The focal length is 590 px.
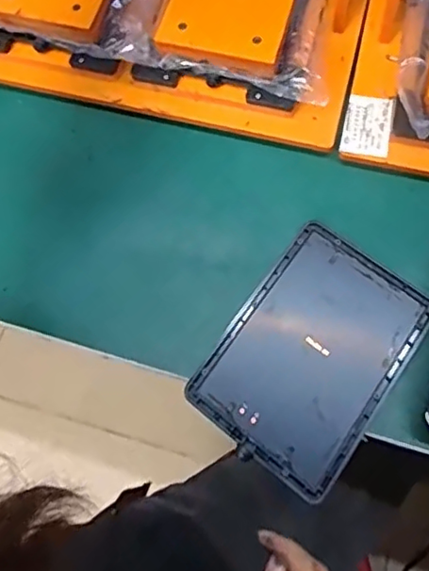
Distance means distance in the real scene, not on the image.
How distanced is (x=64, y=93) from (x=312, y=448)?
35.5cm

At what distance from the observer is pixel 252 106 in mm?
476

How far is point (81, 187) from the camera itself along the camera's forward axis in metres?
0.559

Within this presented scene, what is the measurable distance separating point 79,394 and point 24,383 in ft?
0.351

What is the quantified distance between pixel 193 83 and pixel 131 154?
9.0 centimetres

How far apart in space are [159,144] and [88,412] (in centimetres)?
81.0

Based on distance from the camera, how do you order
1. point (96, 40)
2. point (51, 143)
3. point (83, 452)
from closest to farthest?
point (96, 40) → point (51, 143) → point (83, 452)

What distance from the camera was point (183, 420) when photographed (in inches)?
46.97

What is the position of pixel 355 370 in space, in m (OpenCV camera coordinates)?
(0.104, 0.058, 0.446)

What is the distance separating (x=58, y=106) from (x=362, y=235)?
294 mm

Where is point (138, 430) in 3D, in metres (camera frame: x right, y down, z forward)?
(-0.137, 0.251, 1.207)

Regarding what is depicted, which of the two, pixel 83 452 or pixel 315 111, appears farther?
pixel 83 452

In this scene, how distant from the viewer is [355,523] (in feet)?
2.081

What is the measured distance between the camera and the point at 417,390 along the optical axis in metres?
0.440

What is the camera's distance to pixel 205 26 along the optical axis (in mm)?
457

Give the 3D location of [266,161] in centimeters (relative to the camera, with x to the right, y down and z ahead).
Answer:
(4.5, -10.8, 49.6)

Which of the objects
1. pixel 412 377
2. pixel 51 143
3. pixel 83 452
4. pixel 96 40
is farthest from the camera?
pixel 83 452

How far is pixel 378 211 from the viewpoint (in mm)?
480

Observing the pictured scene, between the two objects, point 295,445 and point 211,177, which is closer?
point 295,445

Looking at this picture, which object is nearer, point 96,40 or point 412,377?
point 412,377

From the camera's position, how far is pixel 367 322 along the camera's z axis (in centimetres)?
45.3

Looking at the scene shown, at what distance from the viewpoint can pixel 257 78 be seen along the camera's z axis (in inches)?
18.17

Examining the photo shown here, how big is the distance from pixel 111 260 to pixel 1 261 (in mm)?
117
